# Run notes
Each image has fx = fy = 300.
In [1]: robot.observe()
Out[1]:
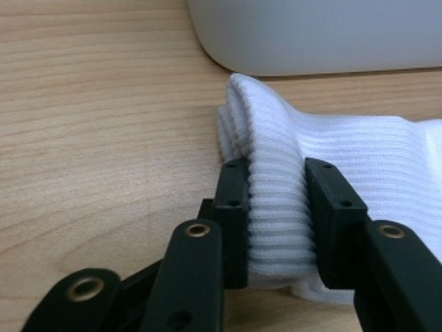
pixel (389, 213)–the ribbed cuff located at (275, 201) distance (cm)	7.7
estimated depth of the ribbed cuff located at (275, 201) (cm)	9.4
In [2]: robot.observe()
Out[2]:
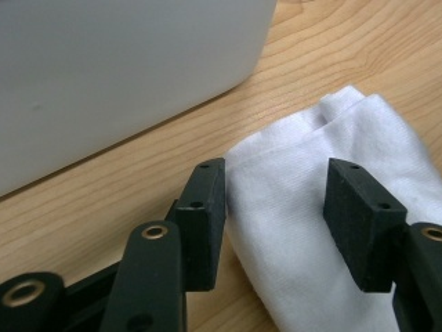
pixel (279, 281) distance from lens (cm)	12.0
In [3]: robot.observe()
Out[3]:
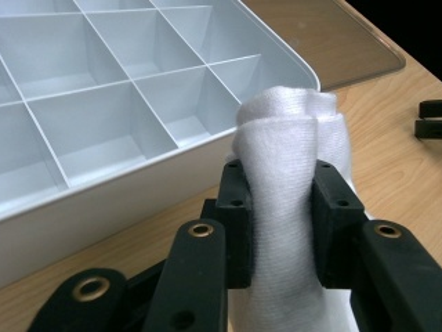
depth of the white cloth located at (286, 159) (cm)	8.9
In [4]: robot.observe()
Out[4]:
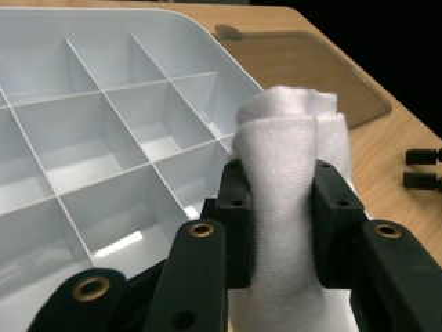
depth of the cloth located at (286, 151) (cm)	8.9
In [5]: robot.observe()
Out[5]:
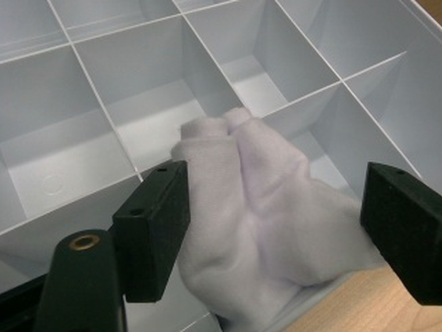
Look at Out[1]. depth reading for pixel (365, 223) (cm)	7.5
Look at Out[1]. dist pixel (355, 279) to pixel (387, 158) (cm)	9.5
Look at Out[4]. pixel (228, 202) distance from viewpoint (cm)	7.9
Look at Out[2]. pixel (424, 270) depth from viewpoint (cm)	5.9
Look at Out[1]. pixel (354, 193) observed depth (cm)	8.3
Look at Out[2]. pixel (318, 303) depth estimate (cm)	12.0
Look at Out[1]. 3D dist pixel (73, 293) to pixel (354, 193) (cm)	7.3
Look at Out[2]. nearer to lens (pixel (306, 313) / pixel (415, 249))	pixel (415, 249)
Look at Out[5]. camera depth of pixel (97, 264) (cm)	6.2
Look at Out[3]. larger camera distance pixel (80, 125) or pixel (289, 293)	pixel (80, 125)
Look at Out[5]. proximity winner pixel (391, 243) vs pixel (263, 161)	pixel (391, 243)
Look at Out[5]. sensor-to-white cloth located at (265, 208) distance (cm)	12.5
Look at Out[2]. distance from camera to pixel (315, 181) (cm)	14.8
